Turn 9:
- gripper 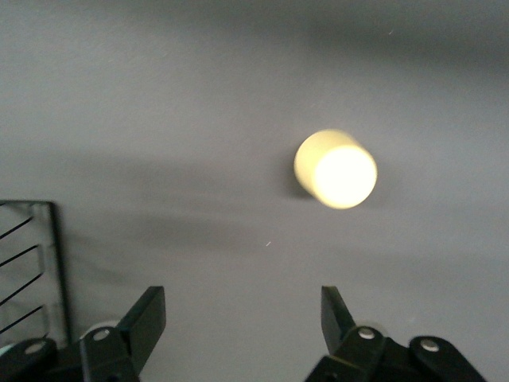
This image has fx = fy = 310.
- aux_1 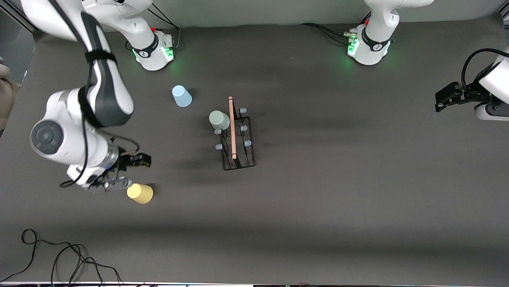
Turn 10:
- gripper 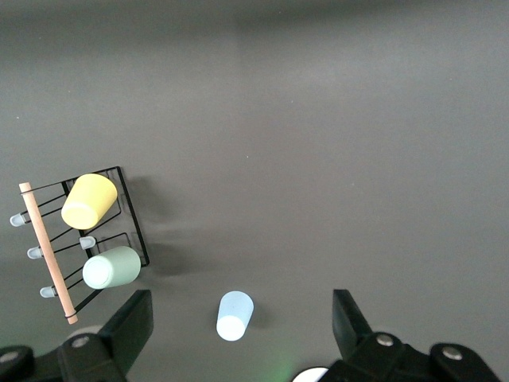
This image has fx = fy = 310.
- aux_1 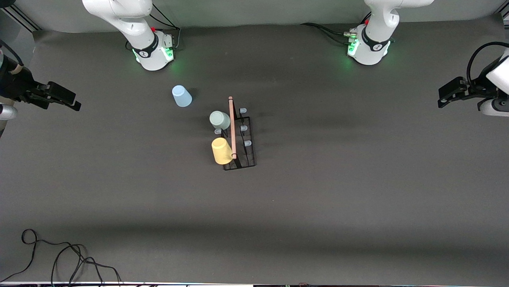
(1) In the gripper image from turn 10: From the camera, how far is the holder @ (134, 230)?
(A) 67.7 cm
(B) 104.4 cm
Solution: A
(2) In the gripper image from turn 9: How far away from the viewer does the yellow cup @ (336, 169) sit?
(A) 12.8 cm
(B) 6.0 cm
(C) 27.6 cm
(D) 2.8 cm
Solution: C
